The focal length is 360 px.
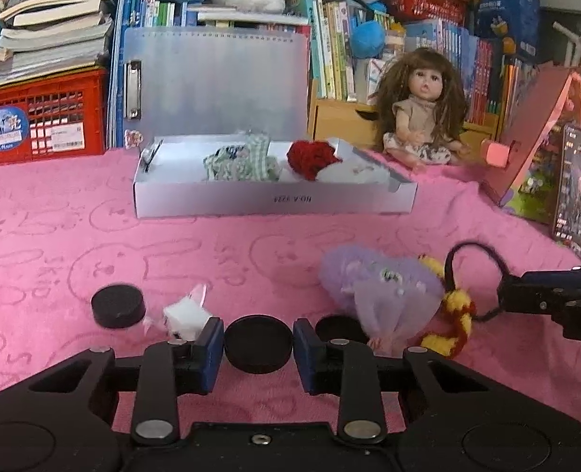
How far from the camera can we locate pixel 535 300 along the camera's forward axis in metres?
0.190

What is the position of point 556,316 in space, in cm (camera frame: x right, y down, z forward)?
(17.3, 5.0, 17.7)

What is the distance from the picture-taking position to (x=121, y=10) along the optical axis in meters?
0.436

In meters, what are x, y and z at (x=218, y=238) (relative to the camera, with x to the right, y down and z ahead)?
(-0.059, 0.002, 0.288)

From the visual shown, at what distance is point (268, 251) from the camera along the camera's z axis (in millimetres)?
280

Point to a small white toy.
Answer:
[186, 317]

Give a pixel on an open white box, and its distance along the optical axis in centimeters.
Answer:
[276, 200], 33.3 centimeters

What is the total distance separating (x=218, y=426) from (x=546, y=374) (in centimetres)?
22.3

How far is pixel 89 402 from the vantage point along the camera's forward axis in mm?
61

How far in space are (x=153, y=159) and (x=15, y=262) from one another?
26.0cm

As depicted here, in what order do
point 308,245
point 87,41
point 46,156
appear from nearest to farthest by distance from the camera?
point 308,245 < point 87,41 < point 46,156

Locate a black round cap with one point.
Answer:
(258, 344)

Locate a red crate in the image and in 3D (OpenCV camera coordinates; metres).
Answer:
(20,124), at (-0.441, -0.188, 0.440)

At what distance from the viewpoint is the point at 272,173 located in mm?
382

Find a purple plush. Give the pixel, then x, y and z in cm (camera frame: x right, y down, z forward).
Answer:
[381, 288], at (4.7, 2.7, 17.7)

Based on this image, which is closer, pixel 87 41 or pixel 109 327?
pixel 109 327

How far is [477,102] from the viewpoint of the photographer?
752 millimetres

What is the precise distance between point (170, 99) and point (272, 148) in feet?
0.609

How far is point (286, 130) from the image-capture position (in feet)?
1.995

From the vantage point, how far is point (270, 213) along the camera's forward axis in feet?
1.107

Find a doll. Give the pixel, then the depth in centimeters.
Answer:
(421, 108), 59.3 centimeters

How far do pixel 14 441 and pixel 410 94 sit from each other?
2.271ft

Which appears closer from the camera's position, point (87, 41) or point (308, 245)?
point (308, 245)
